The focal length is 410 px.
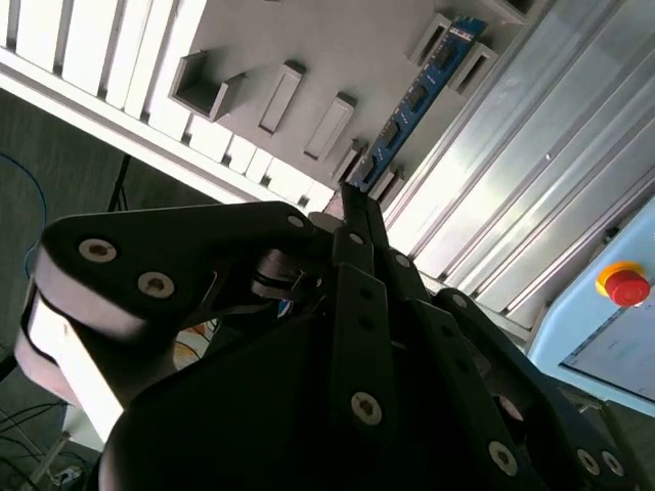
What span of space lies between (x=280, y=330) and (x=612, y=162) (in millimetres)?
358

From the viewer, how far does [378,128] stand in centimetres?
33.0

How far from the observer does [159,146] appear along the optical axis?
1.232ft

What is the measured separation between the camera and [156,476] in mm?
51

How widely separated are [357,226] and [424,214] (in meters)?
0.250

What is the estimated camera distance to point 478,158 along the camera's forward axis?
34.1 centimetres

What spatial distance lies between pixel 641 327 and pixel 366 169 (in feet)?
1.179

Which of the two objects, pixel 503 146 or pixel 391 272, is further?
pixel 503 146

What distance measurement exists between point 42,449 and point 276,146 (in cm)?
259.0

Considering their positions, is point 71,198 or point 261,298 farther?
point 71,198

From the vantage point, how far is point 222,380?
0.220 feet

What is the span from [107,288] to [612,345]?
452 millimetres

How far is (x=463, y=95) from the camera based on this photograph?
0.945ft

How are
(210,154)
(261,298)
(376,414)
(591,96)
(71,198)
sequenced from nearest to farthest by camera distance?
1. (376,414)
2. (261,298)
3. (591,96)
4. (210,154)
5. (71,198)

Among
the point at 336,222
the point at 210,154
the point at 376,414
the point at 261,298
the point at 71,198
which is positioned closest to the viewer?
the point at 376,414

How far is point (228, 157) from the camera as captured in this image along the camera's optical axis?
0.369 metres

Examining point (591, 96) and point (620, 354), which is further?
point (620, 354)

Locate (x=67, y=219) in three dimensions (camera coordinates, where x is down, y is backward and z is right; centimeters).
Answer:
(-0.4, -7.7, -5.0)

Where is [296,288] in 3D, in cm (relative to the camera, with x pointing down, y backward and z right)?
(1.3, -11.7, -0.9)

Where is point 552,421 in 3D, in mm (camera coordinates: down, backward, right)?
(41, -91, 51)

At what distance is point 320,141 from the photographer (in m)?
0.334

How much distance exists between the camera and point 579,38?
0.951 ft
